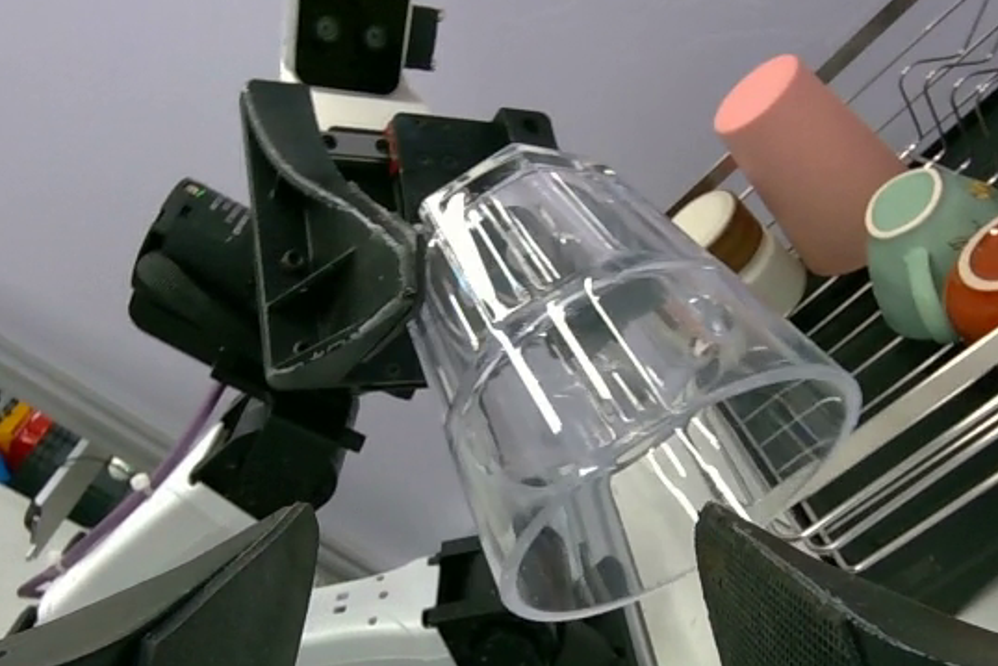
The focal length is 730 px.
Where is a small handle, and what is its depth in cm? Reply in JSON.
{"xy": [928, 303], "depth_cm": 36.1}
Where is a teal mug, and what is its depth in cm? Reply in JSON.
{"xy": [928, 210], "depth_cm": 36.8}
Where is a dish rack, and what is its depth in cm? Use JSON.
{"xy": [961, 466], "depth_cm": 34.0}
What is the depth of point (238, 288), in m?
0.303
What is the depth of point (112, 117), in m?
0.561
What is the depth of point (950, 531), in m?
0.335
